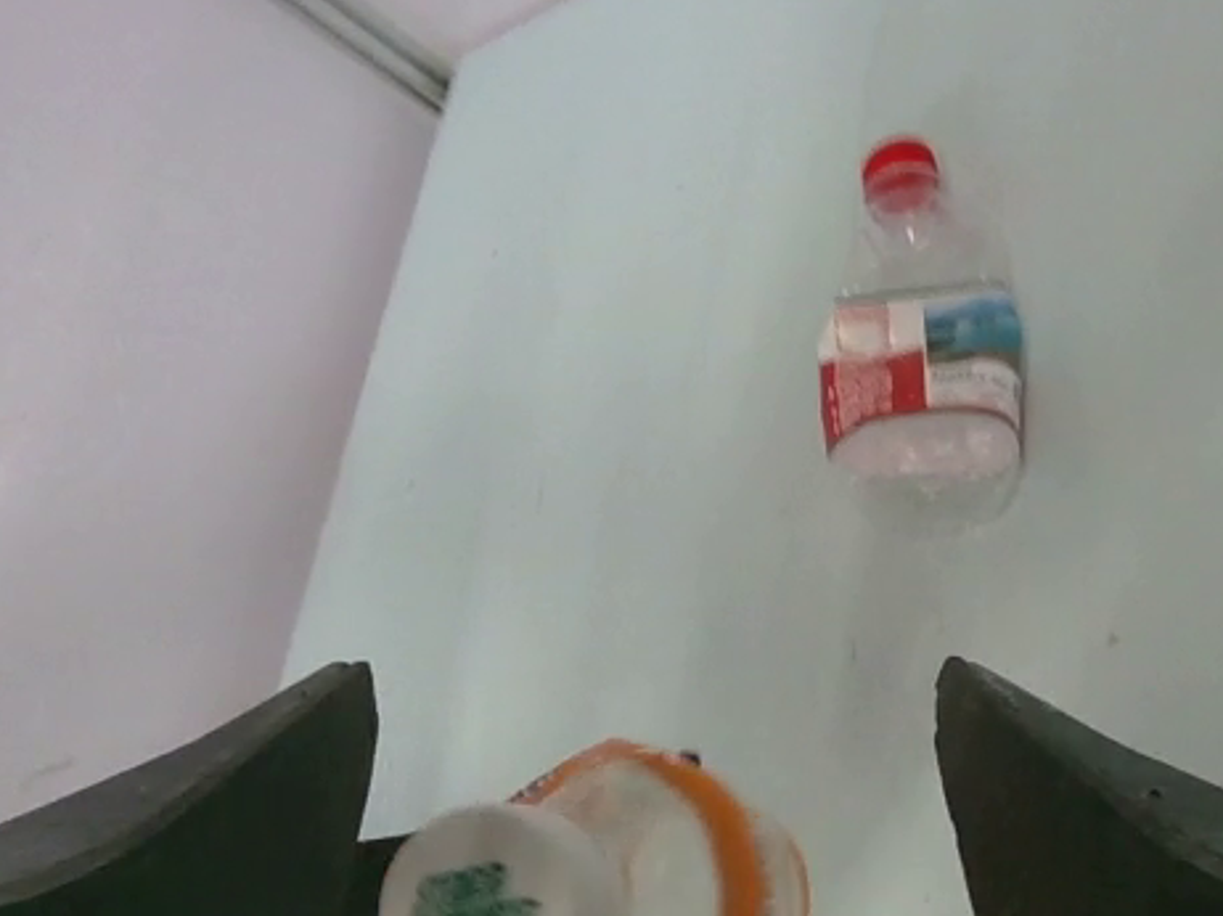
> Is the red cap seen at (898, 178)'s pixel x-coordinate greater than half the image width?
yes
> If the red cap seen at (898, 178) is dragged toward the white cap seen at (504, 914), which side of the red cap seen at (898, 178) trails, left or right?
right
